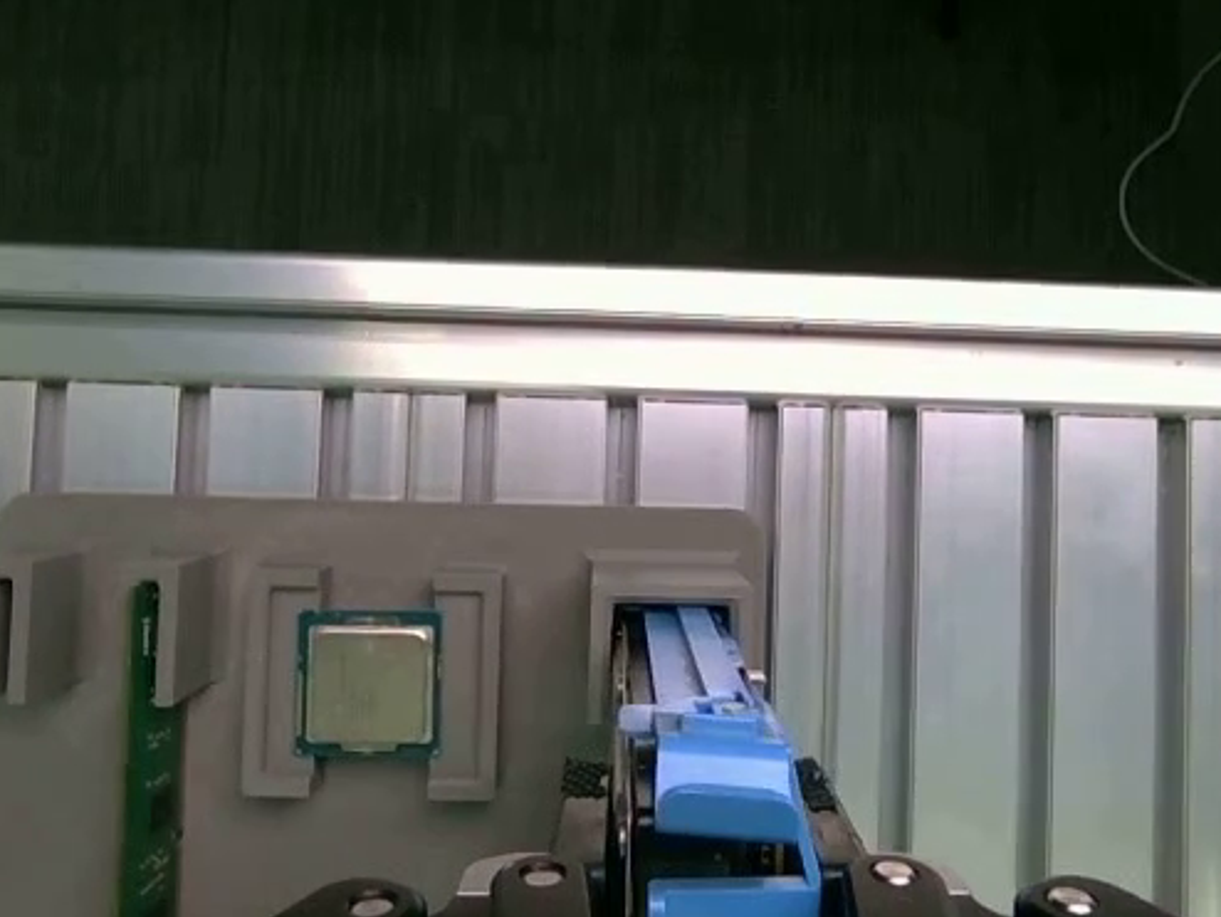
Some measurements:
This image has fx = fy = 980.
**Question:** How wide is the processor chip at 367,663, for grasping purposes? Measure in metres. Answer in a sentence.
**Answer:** Side to side, the width of the processor chip at 367,663 is about 0.034 m.

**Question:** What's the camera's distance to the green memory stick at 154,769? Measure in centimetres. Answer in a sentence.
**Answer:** The green memory stick at 154,769 appears at a camera distance of 24.2 cm.

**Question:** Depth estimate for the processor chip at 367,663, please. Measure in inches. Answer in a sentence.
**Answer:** From where the picture was taken, the processor chip at 367,663 is about 9.7 in away.

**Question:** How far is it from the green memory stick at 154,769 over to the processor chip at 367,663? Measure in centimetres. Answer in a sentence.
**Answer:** Taking depth into account, the green memory stick at 154,769 and the processor chip at 367,663 are 5.8 cm apart.

